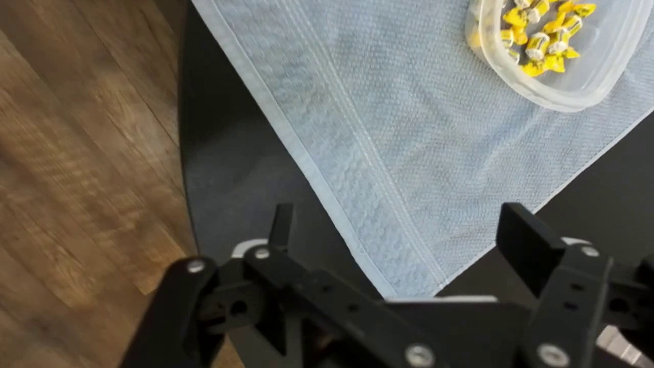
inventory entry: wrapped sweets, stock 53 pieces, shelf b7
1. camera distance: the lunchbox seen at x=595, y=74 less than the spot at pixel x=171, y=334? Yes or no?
no
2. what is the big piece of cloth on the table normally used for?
drying things off
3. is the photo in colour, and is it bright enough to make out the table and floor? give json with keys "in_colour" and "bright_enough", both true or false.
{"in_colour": true, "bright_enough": true}
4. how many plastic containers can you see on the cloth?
there is one plastic container on the cloth.
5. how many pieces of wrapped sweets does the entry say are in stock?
53 pieces
